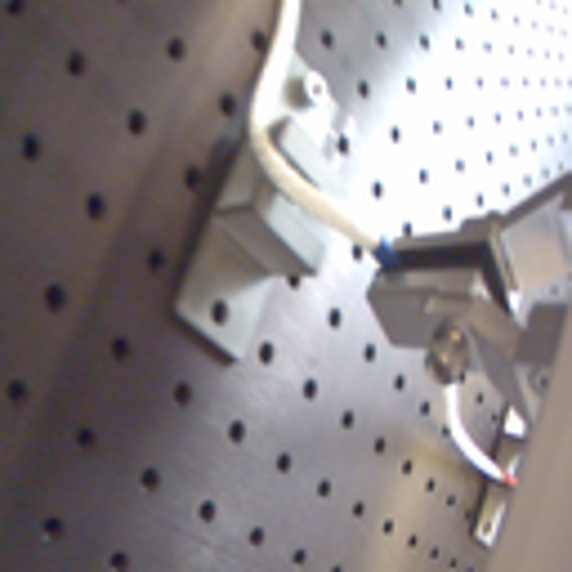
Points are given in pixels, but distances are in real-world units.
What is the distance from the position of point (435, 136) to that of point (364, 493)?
13.9 cm

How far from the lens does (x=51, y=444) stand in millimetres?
128

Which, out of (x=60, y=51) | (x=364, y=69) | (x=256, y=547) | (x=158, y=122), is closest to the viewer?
(x=60, y=51)

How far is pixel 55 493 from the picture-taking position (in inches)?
5.07

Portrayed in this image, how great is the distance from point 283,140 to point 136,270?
55mm

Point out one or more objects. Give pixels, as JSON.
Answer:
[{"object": "red tape", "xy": [511, 480]}]

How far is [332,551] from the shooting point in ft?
0.645

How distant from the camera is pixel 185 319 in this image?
15.0 centimetres

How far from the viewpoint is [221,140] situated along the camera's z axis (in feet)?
0.524

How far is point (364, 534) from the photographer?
0.208 metres

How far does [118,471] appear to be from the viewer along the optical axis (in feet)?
0.463

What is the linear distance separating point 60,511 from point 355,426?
12.4 cm

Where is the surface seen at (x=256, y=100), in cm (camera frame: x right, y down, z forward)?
(-1.2, -4.9, 15.8)

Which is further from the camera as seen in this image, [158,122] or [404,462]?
[404,462]

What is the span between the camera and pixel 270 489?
0.176m

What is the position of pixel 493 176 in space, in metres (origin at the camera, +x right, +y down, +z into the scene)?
(0.124, -0.052, 0.266)

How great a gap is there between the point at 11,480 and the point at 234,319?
0.084m

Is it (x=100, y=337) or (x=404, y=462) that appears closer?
(x=100, y=337)
